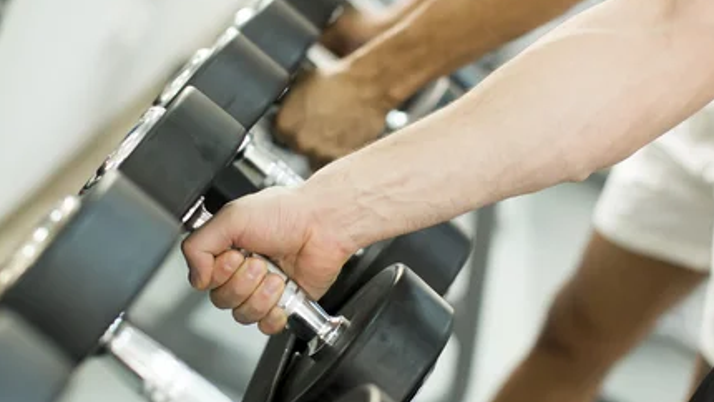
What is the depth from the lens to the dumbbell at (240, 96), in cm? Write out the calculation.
Opposite edges: (189, 62), (443, 295)
Real size across the line of sight ≈ 28.1 cm
Apparent size = √((443 − 189)² + (295 − 62)²) = 345 px
Focal length ≈ 950 px
Depth = focal length × real size / apparent size = 950 × 28.1 / 345 = 77.4 cm
